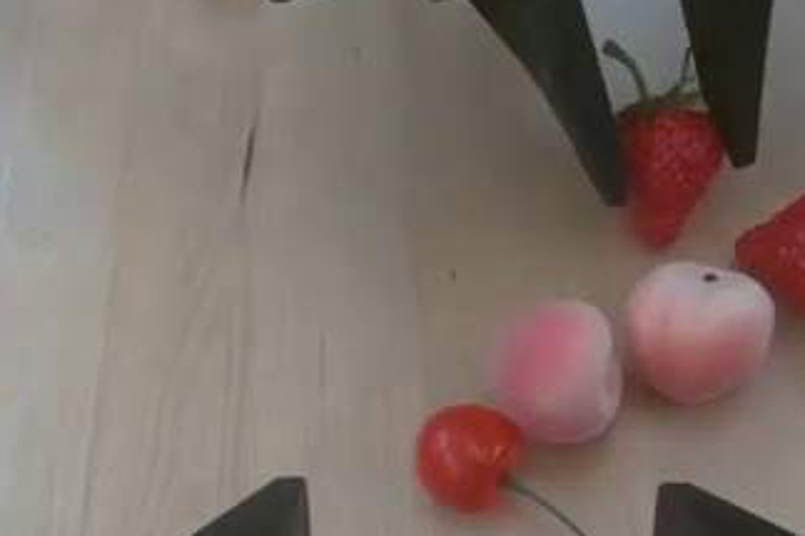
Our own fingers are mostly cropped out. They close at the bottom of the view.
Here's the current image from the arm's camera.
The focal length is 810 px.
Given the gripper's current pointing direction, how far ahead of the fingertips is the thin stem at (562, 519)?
approx. 7.1 cm
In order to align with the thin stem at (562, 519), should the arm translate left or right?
right
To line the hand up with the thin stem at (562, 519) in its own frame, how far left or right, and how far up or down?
2.4 cm right / 3.9 cm down
